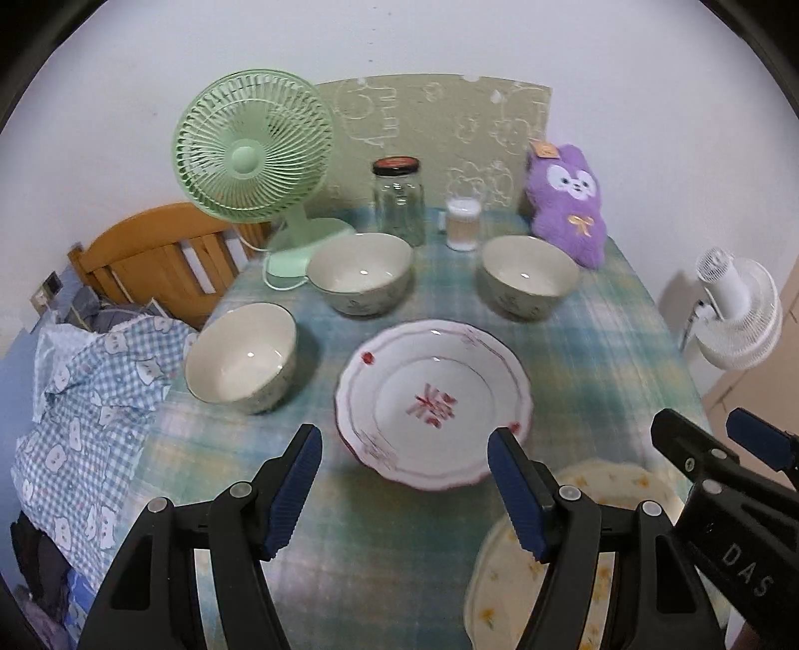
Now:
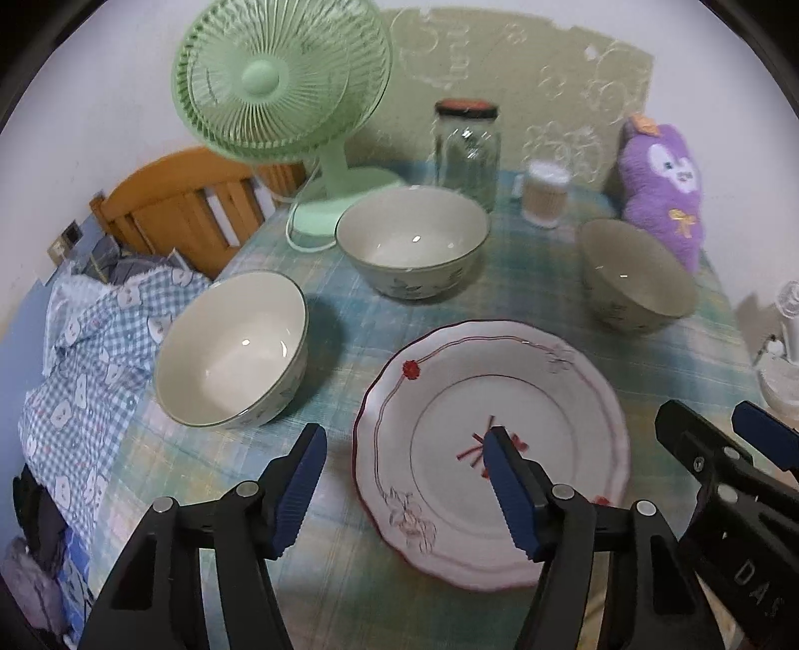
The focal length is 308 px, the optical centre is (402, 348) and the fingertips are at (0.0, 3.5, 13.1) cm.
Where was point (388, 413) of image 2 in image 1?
[355, 387]
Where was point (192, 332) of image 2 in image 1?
[209, 348]
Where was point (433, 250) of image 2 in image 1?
[376, 278]
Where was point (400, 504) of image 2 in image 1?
[370, 441]
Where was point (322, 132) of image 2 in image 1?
[291, 197]
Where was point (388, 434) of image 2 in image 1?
[357, 401]
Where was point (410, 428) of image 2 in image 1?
[372, 397]
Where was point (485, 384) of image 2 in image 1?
[422, 364]
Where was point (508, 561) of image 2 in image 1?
[451, 468]
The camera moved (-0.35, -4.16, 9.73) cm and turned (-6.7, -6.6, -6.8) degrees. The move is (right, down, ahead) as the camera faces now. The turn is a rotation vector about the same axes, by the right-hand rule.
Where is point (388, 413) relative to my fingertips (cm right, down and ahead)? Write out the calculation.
Match in image 1: (355, 387)
Lens distortion: small
Without the rotation = (355, 387) rotated by (6.7, 6.6, 6.8) degrees = (389, 347)
Shift in y = 347 − 413 = -66 px
Pixels from centre = 347 − 348 = -1 px
Depth = (focal length × move down − pixels from centre × move ahead) / shift = (308 × (-4.16) − (-1) × 9.73) / (-66) = (-1281.28 − (-9.73)) / (-66) = -1271.55 / (-66) = 19.3 cm
Right of the camera = (x − centre x) × depth / focal length = (388 − 402) × 19.3 / 308 = -0.9 cm
Down from the camera = (y − centre y) × depth / focal length = (413 − 348) × 19.3 / 308 = 4.1 cm
Offset = (right, down, depth) − fingertips = (-0.9, 4.1, 19.3) − (0.0, 3.5, 13.1) = (-0.9, 0.6, 6.2) cm
Would closing now pinch that exact spot? no
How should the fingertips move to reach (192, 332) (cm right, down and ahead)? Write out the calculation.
Match in image 1: (209, 348)
Lens distortion: large, but it has little effect on this depth
Without the rotation = (209, 348) rotated by (6.7, 6.6, 6.8) degrees = (257, 293)
Shift in x = 257 − 192 = 65 px
Pixels from centre = 257 − 402 = -145 px
Depth = (focal length × move right − pixels from centre × move ahead) / shift = (308 × (-0.35) − (-145) × 9.73) / 65 = (-107.8 − (-1410.85)) / 65 = 1303.05 / 65 = 20.0 cm
Right of the camera ≈ -16.5 cm
Down from the camera ≈ -1.2 cm
Offset = (right, down, depth) − fingertips = (-16.5, -1.2, 20.0) − (0.0, 3.5, 13.1) = (-16.5, -4.7, 6.9) cm
Would closing now pinch that exact spot? no
